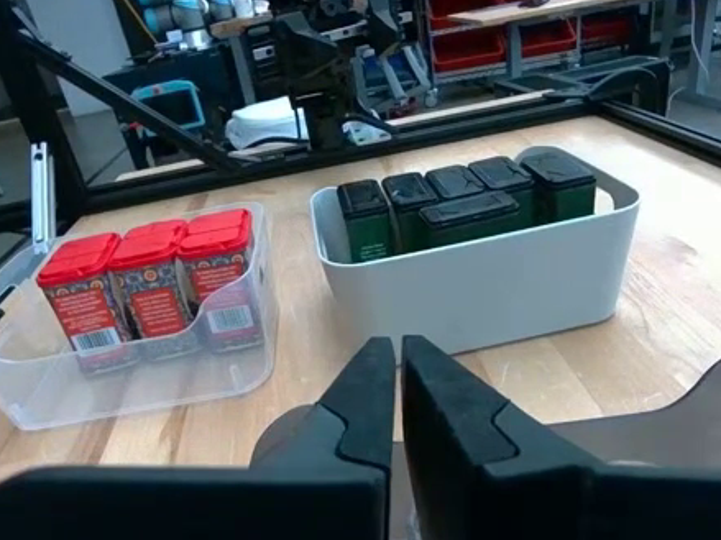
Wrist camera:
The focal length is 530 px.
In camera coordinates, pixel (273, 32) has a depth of 21 inches.
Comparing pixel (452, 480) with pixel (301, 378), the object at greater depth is pixel (301, 378).
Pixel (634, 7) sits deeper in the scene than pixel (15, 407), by 135 inches.
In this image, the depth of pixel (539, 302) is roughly 12 inches.
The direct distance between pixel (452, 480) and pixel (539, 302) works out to 11 inches.
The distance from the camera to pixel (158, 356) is 13 inches.
